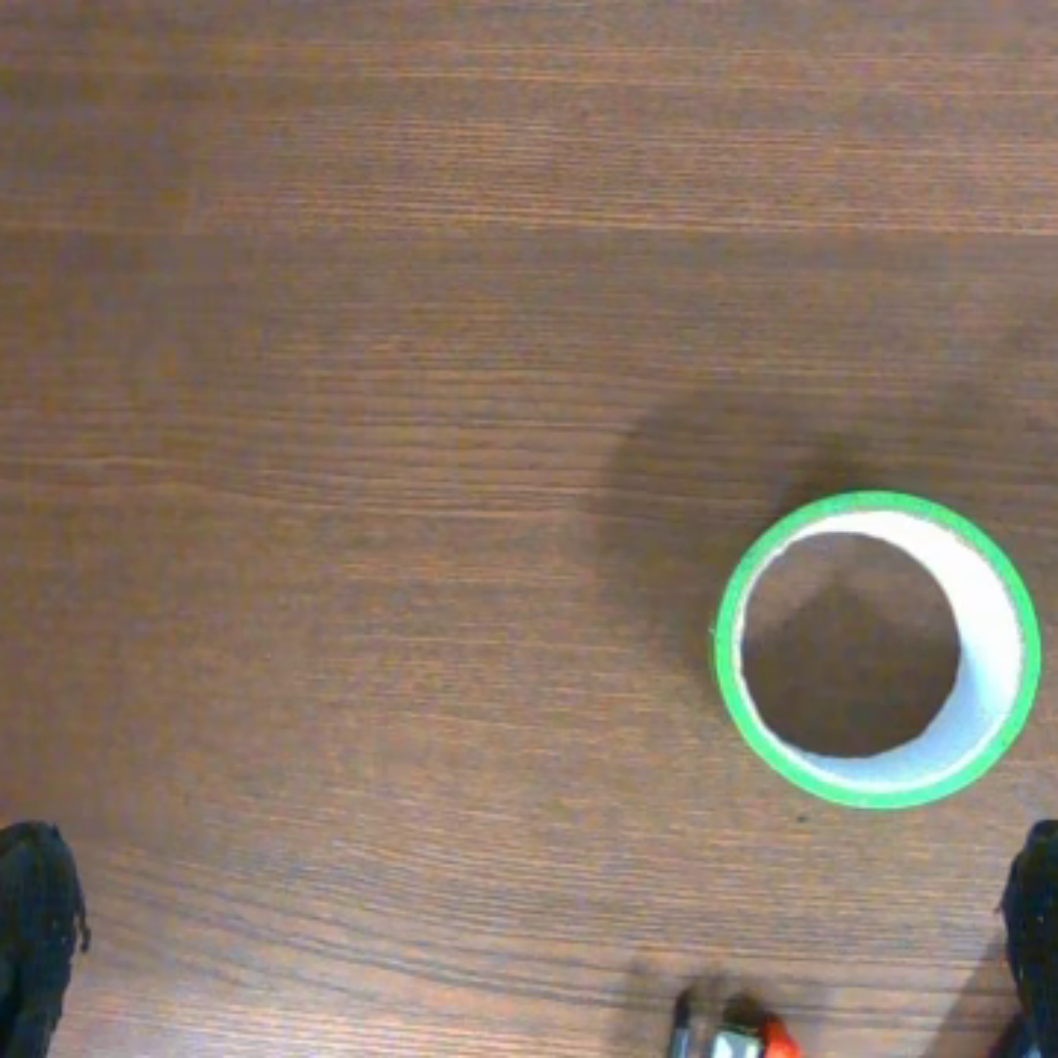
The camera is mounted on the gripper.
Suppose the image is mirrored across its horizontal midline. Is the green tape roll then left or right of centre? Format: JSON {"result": "right"}
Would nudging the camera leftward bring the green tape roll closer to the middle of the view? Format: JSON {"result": "no"}
